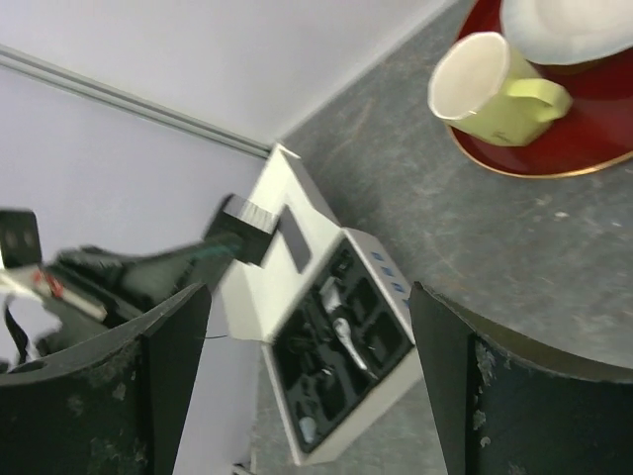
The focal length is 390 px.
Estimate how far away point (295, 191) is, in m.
0.678
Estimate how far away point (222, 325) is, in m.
0.846
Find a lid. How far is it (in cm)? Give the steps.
Pixel: (260, 296)
Endpoints: (235, 337), (313, 183)
Size in pixels = √((313 − 235)² + (337 − 183)²) = 173 px
Physical size ≈ 29.9 cm
Distance = focal length × physical size / size in pixels = 390 × 29.9 / 173 = 67.4 cm
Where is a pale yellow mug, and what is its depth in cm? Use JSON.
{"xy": [487, 91], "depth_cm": 33.3}
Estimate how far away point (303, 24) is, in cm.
63.2
